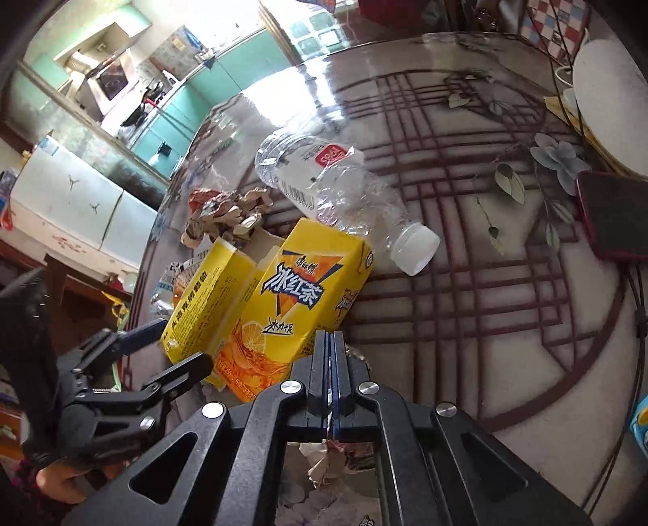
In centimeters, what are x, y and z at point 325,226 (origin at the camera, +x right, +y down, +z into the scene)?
(0.0, -3.1, 16.5)

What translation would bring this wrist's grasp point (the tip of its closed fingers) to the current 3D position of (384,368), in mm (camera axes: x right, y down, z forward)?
(38, 26, 24)

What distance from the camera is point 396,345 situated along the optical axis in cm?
15.6

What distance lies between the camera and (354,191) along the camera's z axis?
0.16m

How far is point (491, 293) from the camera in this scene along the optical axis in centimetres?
14.0

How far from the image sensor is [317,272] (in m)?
0.15

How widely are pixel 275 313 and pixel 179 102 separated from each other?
2.65 meters

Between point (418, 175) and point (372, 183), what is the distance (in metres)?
0.07

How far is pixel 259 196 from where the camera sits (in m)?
0.22

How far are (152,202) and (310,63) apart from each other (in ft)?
6.10

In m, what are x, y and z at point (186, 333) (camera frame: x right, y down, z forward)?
(-0.106, 0.046, 0.166)

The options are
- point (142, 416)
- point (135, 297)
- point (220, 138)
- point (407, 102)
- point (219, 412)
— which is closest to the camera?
point (219, 412)

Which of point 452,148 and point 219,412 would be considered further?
point 452,148

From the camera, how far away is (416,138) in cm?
21.0

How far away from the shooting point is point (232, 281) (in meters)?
0.18

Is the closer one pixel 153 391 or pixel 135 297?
pixel 153 391

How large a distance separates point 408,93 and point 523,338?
0.967 feet

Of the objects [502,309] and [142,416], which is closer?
[142,416]

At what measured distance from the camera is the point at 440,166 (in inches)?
7.43

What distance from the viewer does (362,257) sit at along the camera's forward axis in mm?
154

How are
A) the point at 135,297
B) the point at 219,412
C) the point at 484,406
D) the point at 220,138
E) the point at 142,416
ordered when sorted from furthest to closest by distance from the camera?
the point at 220,138, the point at 135,297, the point at 484,406, the point at 142,416, the point at 219,412

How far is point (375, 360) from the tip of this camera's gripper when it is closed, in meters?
0.05

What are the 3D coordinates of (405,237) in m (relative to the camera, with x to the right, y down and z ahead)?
(0.049, -0.022, 0.146)

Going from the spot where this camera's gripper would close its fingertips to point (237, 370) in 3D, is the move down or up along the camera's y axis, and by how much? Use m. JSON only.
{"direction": "down", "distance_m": 0.030}

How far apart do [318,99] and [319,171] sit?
0.23 m

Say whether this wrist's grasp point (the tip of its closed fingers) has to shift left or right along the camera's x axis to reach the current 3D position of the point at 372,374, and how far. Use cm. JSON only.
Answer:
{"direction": "right", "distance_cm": 3.1}

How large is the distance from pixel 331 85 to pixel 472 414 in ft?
1.45
